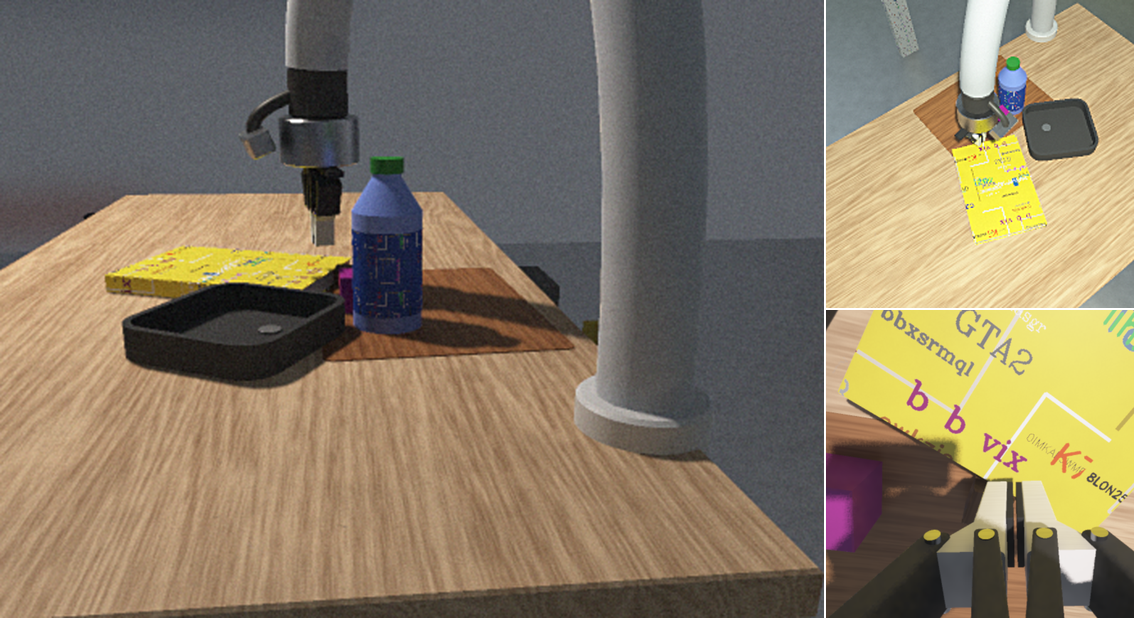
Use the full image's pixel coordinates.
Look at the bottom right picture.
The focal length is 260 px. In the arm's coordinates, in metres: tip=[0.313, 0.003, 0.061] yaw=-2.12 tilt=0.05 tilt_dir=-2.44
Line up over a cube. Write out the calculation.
Cube: at (830, 501)
Going straight down, the gripper lands at: (1011, 473)
Error right in the image ~ -0.085 m
Error up in the image ~ -0.001 m
Image right, in the arm's axes = (cos(yaw), sin(yaw)) = (cos(-2.12), sin(-2.12)) = (-0.522, -0.853)
Image up, in the arm's axes = (-sin(yaw), cos(yaw)) = (0.853, -0.522)
Move = error right * image right + error up * image up = -0.085 * (-0.522, -0.853) + (-0.001) * (0.853, -0.522) = (0.044, 0.073) m
Target = tip + move = (0.313, 0.003) + (0.044, 0.073) = (0.357, 0.076) m
Length of the move = sqrt(0.044**2 + 0.073**2) = 0.085 m
Lined up to begin with (within 0.02 m)? 0.085 >= 0.02, so no
